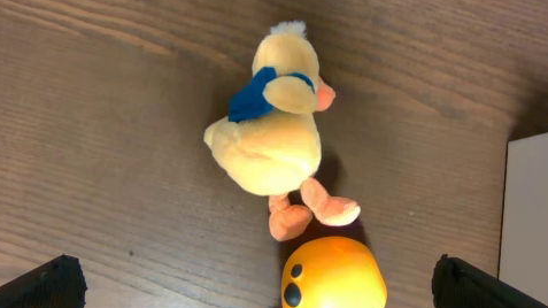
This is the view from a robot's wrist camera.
[request] In this frame, does nudging the orange toy animal at pixel 330,297 right put more distance between it and the gripper?
[reply] Yes
[request] Considering only straight-line distance, is the yellow plush duck at pixel 269,133 within 300 mm of the gripper's fingertips?
[reply] Yes
[request] Within the camera frame, is the orange toy animal at pixel 330,297 situated up or down from the yellow plush duck at pixel 269,133?
[reply] Down
